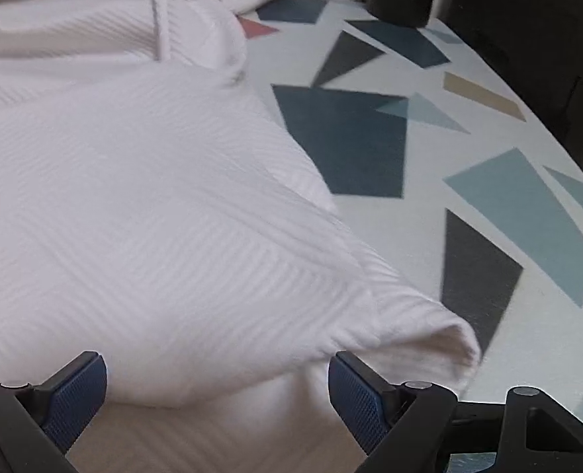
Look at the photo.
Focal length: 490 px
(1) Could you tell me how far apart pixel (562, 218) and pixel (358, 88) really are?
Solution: Just about 20.2 centimeters.
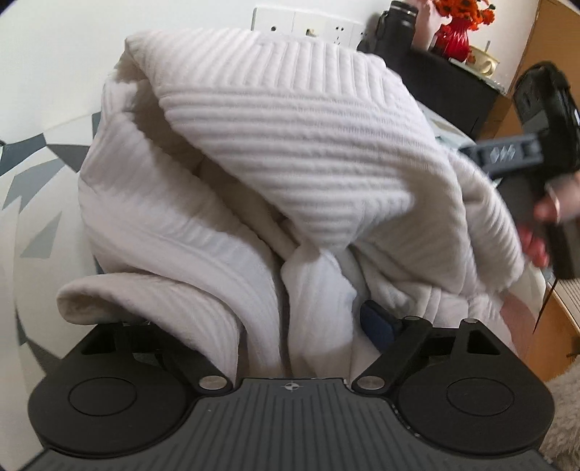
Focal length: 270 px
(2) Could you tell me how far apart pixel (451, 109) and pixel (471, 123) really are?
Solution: Just about 6.4 centimeters.
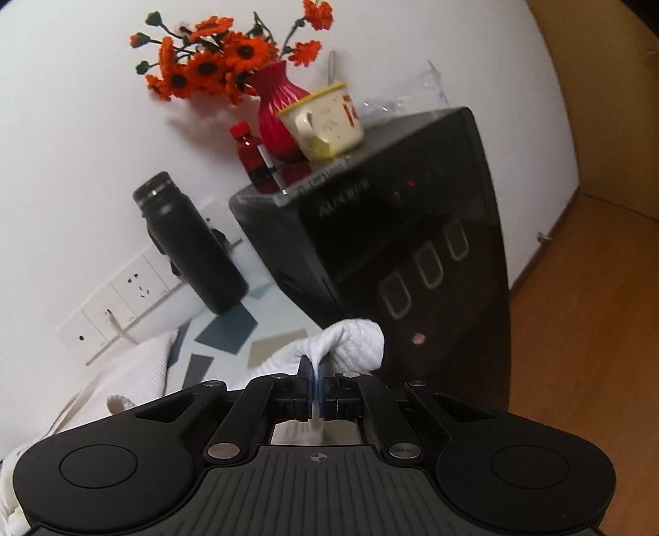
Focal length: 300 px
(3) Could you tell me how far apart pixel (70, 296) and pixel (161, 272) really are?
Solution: Just about 19.7 centimeters.
